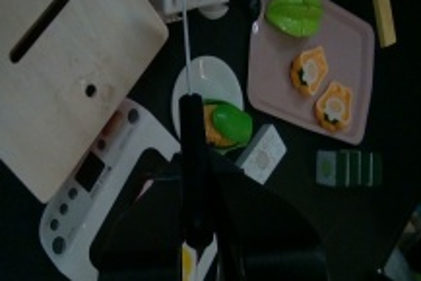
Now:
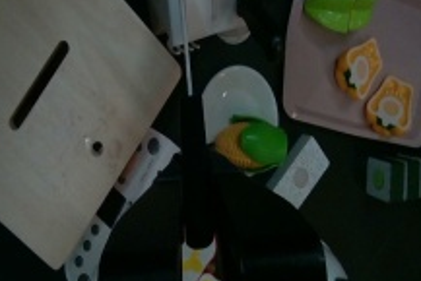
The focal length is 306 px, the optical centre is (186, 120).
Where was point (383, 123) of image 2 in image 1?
[329, 118]
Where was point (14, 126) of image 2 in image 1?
[14, 60]
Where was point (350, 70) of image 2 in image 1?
[303, 69]
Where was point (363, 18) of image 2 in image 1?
[313, 26]
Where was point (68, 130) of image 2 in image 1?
[65, 70]
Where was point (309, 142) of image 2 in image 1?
[269, 129]
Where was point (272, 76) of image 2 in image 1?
[239, 70]
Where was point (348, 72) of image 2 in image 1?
[301, 71]
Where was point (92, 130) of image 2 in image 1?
[87, 74]
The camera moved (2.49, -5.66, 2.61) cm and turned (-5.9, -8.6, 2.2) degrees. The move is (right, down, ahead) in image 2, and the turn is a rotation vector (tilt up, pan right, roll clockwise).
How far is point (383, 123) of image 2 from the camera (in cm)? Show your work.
Match in image 1: (329, 118)
Lens distortion: small
With the camera's turn undone = (329, 118) rotated by (5.9, 8.6, -2.2) degrees = (390, 78)
Shift in y = 78 − 123 = -45 px
Pixels from centre = 78 − 120 = -42 px
Depth = (focal length × move down − pixels from centre × move ahead) ÷ shift = (306 × (-5.66) − (-42) × 2.61) ÷ (-45) = (-1731.96 − (-109.62)) ÷ (-45) = -1622.34 ÷ (-45) = 36.1 cm
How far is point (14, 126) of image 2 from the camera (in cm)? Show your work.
Match in image 1: (14, 60)
Lens distortion: small, but non-square pixels can throw off triangulation
Depth by eye ≈ 21.5 cm
